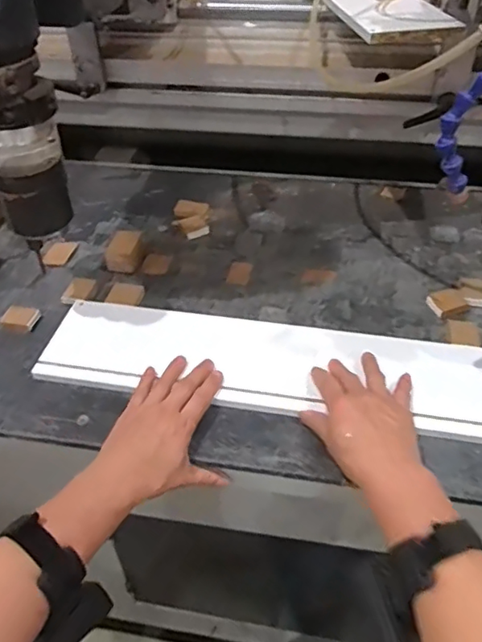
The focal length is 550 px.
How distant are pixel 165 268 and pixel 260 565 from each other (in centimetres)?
73.3

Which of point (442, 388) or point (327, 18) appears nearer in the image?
point (442, 388)

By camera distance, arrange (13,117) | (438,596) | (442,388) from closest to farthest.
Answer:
(438,596) → (13,117) → (442,388)

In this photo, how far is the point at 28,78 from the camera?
51.4cm

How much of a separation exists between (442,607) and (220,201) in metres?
0.631

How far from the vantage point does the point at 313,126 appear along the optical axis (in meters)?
0.834

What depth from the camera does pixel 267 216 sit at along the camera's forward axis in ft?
2.726

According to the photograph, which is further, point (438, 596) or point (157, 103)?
point (157, 103)

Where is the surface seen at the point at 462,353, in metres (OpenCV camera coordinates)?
(0.243, 0.034, 0.608)

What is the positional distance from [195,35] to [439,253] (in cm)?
48.1

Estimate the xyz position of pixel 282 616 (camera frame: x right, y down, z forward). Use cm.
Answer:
(8.3, 58.0, 114.1)

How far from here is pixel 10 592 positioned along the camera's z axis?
0.405 m

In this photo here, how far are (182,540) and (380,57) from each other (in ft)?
3.431

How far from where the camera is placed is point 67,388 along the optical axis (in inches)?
23.51

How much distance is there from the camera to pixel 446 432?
54.6cm

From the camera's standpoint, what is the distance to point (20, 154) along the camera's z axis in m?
0.540

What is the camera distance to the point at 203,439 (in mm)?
549

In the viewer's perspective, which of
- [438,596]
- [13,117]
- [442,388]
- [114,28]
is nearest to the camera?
[438,596]

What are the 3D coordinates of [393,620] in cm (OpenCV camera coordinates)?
(11.1, 21.6, 42.0)

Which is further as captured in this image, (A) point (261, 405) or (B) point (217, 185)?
(B) point (217, 185)

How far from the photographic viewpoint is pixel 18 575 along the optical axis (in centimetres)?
41.3

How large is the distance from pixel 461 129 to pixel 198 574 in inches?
40.31

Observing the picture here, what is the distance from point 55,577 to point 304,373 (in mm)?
298
